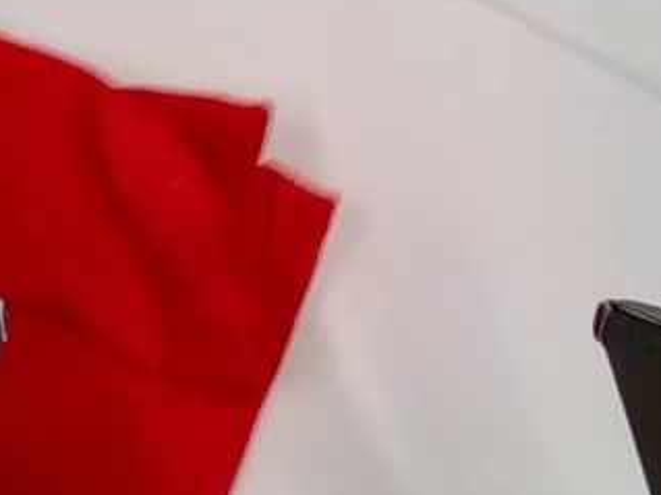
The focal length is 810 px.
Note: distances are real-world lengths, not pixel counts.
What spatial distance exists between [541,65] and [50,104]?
0.133 meters

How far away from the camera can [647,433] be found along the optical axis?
93mm

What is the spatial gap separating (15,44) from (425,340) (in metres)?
0.127

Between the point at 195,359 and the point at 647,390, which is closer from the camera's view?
the point at 647,390

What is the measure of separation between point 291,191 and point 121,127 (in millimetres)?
44

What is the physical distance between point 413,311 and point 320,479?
0.144 ft

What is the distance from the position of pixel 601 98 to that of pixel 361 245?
0.277 feet

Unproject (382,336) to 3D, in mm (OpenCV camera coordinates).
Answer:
(11, 20, 184)

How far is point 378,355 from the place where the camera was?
0.598 ft

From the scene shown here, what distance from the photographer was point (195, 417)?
0.556 ft

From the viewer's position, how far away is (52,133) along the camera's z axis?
19.3 cm

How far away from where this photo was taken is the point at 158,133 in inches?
7.57

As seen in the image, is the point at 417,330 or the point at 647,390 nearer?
the point at 647,390

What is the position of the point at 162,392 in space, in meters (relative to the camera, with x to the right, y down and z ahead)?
(-0.035, 0.031, 0.170)

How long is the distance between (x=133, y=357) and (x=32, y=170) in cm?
5.3

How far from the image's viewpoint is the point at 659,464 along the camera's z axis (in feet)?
0.297

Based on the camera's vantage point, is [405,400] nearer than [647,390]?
No

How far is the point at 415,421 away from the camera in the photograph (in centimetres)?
17.6

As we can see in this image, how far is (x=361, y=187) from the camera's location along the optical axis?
0.662 feet

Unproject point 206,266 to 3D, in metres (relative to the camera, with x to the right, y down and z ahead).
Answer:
(-0.028, 0.004, 0.182)

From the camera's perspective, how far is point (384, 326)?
186mm
